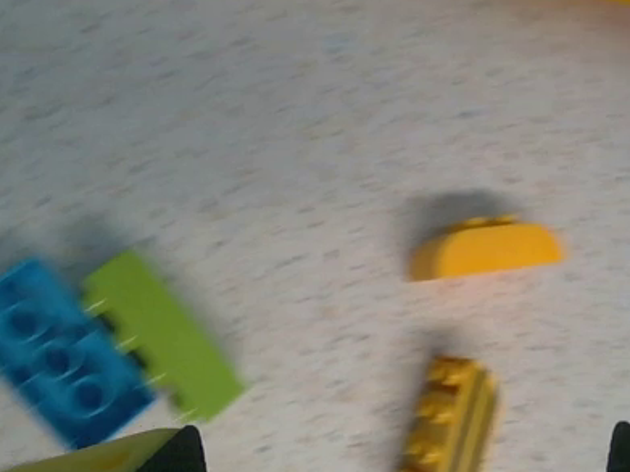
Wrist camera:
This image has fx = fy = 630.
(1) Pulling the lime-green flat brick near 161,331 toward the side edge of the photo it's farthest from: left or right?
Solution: Right.
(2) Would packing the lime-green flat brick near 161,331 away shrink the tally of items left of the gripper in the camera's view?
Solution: Yes.
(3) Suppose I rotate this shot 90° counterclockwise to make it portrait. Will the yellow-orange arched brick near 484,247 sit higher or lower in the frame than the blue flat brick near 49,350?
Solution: Higher.
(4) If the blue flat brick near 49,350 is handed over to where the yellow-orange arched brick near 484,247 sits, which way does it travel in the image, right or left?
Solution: Right.
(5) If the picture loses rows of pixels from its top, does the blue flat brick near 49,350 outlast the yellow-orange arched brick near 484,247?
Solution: Yes.
